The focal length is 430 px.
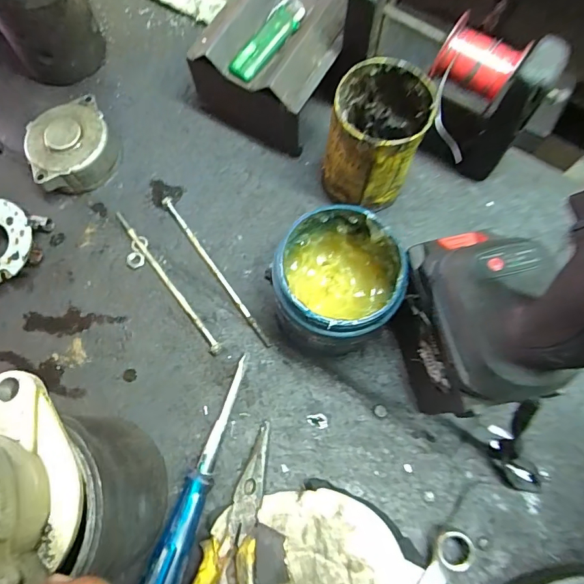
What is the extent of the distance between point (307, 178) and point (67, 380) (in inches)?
11.19

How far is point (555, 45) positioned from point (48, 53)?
444mm

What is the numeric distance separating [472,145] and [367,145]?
157 mm

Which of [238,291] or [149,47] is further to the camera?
[149,47]

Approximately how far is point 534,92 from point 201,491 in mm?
365

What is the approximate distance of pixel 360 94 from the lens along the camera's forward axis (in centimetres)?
35.1

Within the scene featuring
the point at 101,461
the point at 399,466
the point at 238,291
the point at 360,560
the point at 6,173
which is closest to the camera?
the point at 101,461

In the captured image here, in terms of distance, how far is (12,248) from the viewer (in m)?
0.368

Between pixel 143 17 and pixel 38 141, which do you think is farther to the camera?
pixel 143 17

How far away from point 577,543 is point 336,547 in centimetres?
17.5

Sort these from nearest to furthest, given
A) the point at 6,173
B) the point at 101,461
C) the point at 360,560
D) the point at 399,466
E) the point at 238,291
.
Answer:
the point at 101,461 → the point at 360,560 → the point at 399,466 → the point at 238,291 → the point at 6,173

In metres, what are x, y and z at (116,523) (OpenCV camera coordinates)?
(-0.097, 0.127, 0.242)

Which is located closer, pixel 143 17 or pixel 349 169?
pixel 349 169

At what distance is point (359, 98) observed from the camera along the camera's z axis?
13.91 inches

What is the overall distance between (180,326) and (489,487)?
0.276 metres

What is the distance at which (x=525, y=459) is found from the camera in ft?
1.147

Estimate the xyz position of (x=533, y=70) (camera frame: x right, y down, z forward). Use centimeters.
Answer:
(16.0, -14.8, 28.5)

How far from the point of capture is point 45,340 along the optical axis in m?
0.376

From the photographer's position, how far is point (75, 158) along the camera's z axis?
1.250ft

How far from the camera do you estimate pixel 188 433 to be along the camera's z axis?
0.354 meters

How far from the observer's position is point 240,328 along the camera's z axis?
380 millimetres

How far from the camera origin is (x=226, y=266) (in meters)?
0.392

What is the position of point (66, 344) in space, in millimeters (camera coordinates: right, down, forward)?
(-198, 45, 375)
